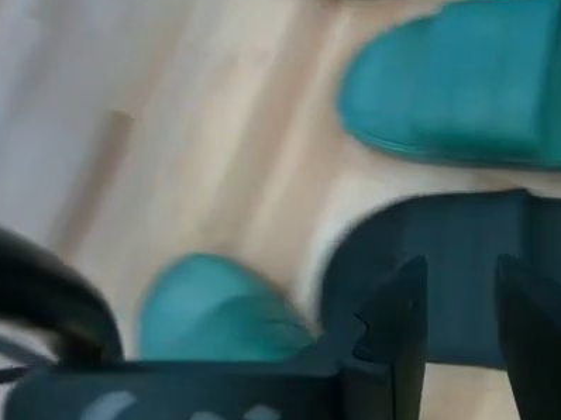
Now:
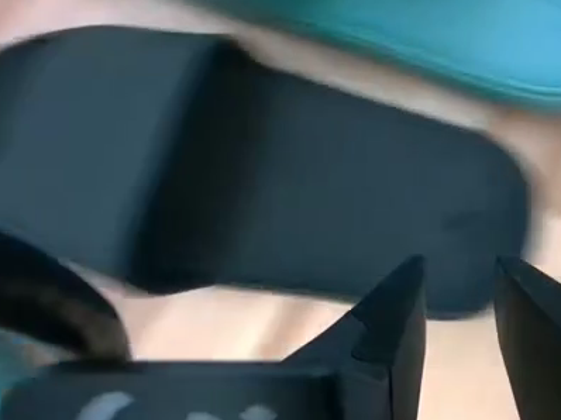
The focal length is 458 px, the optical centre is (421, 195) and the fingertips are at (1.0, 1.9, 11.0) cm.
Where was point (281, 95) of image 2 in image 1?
[546, 214]
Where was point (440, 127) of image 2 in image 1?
out of view
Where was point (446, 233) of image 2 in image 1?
out of view
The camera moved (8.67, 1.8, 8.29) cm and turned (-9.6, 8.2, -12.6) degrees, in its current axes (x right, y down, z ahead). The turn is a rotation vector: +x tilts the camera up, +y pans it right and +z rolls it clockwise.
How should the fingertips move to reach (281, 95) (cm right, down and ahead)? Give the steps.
In image 1: (546, 214)
Lens distortion: small
Corrected for the turn = (546, 214) rotated by (9.6, -8.2, 12.6) degrees = (480, 157)
Disparity in x = 480 - 281 = 199 px
Pixels from centre = 480 - 421 = 59 px
Depth = (focal length * move right - pixels from centre * move ahead) / disparity = (458 * 8.67 - 59 * 8.29) / 199 = (3970.86 - 489.11) / 199 = 3481.75 / 199 = 17.5 cm
Right of the camera = (x - centre x) * depth / focal length = (281 - 421) * 17.5 / 458 = -5.3 cm
Down from the camera = (y - centre y) * depth / focal length = (95 - 195) * 17.5 / 458 = -3.8 cm
Offset = (right, down, depth) - fingertips = (-5.3, -3.8, 17.5) - (1.0, 1.9, 11.0) = (-6.3, -5.7, 6.5) cm
Between the fingers? no
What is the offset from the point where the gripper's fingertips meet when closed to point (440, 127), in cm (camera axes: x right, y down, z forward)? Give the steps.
In image 1: out of view, so can't triangulate
Depth: about 17.2 cm
Right of the camera = (x - centre x) * depth / focal length = (440 - 421) * 17.2 / 458 = 0.7 cm
Down from the camera = (y - centre y) * depth / focal length = (127 - 195) * 17.2 / 458 = -2.6 cm
Offset = (right, down, depth) - fingertips = (0.7, -2.6, 17.2) - (1.0, 1.9, 11.0) = (-0.3, -4.5, 6.2) cm
Between the fingers? no
